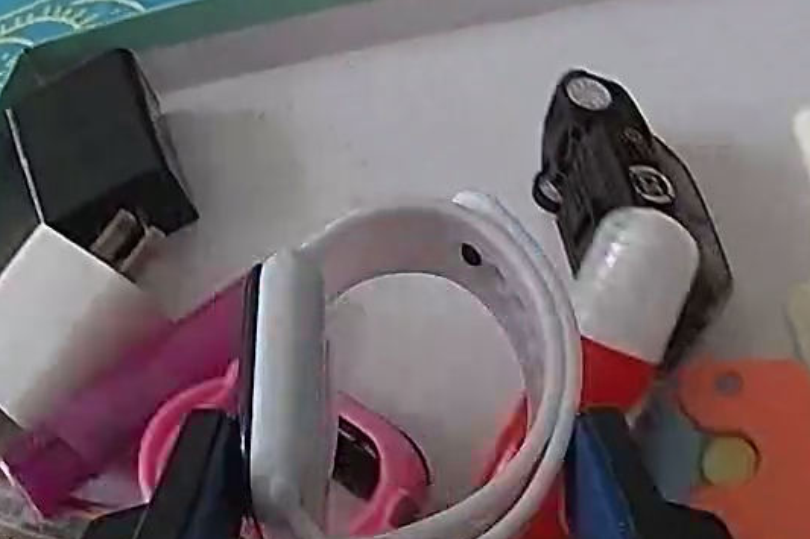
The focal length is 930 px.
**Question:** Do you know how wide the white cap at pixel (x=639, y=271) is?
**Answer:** 2.0cm

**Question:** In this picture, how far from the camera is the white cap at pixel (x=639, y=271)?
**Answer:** 15.5cm

